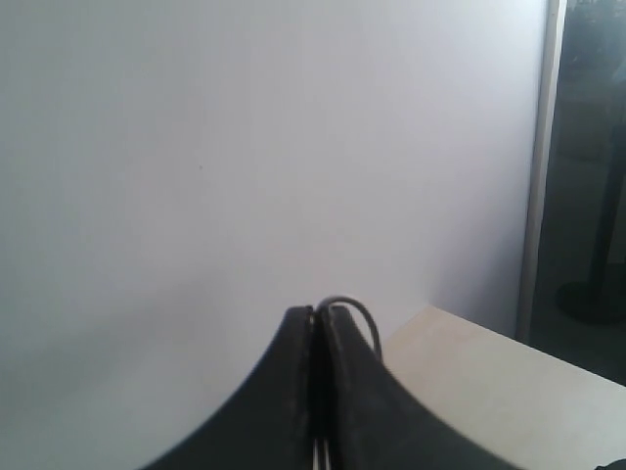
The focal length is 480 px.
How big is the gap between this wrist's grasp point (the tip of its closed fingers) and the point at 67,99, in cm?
51.0

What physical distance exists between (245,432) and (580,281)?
3.148 m

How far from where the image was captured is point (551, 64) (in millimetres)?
1315

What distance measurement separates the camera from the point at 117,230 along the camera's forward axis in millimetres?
600

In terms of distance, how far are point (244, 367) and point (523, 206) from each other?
3.529ft

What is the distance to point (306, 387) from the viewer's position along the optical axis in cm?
8.6

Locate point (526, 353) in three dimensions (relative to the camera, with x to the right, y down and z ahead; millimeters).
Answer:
(465, 304, 1049)

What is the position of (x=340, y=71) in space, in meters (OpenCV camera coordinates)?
(0.050, -0.235, 0.803)

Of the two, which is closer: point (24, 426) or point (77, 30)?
point (77, 30)

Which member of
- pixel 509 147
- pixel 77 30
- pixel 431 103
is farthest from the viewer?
pixel 509 147

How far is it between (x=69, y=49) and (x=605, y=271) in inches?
114.35

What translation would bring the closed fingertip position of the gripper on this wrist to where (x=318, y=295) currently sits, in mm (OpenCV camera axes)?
(12, 123, 787)

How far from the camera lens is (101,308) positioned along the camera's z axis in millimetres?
610

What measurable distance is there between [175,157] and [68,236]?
0.522ft

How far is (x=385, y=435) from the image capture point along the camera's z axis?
2.57 inches

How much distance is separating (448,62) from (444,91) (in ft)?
0.195

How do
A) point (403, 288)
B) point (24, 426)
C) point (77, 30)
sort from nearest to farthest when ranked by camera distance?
point (77, 30)
point (24, 426)
point (403, 288)

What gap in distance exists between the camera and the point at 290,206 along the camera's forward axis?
0.797 meters

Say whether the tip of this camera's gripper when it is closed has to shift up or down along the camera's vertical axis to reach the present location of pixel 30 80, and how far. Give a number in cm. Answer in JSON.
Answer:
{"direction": "up", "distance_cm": 16.7}

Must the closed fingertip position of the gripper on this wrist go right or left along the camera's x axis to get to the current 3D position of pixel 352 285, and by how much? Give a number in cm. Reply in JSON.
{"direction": "right", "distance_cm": 8.3}

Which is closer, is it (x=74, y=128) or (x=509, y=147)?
(x=74, y=128)

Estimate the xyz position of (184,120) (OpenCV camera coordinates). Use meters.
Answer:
(-0.165, -0.120, 0.627)

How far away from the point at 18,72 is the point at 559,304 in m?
2.893

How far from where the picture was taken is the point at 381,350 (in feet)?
3.603

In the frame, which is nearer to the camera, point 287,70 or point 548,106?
point 287,70

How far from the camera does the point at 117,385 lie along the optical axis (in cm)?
65.4

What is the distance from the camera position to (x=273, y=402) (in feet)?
0.248
